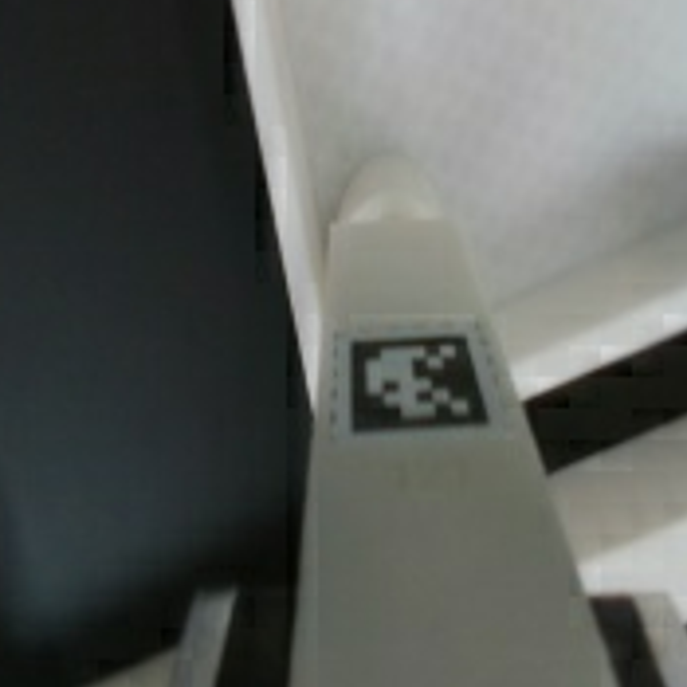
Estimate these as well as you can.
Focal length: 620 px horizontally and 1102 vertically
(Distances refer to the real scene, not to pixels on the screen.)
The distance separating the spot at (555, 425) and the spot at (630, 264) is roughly 3.8 centimetres.
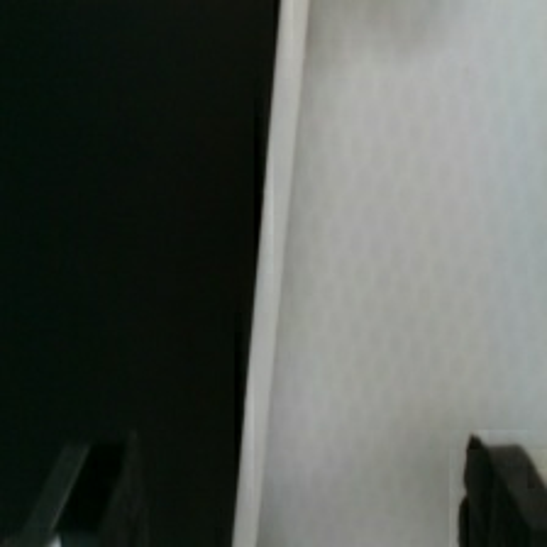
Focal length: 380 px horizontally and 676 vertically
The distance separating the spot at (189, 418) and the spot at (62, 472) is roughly 6.9 centimetres.
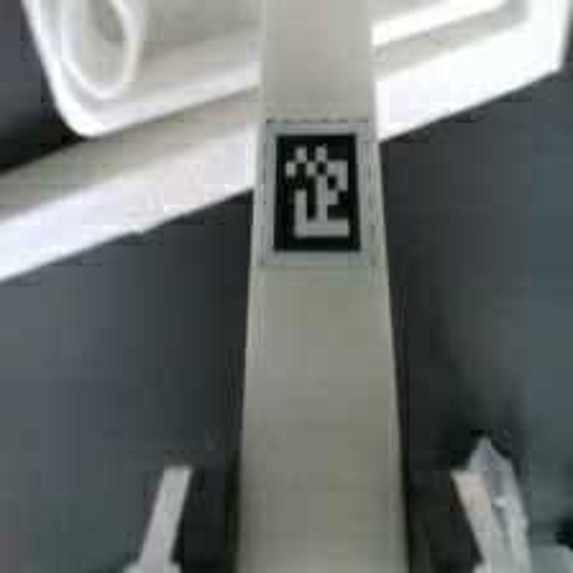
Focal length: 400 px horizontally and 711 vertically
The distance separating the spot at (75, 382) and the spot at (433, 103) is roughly 27.4 centimetres.
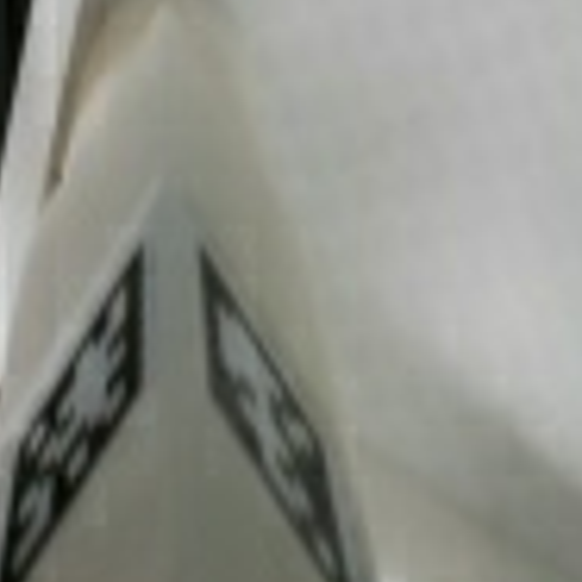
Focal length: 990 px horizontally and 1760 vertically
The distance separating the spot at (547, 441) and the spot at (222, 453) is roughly 12.5 centimetres.
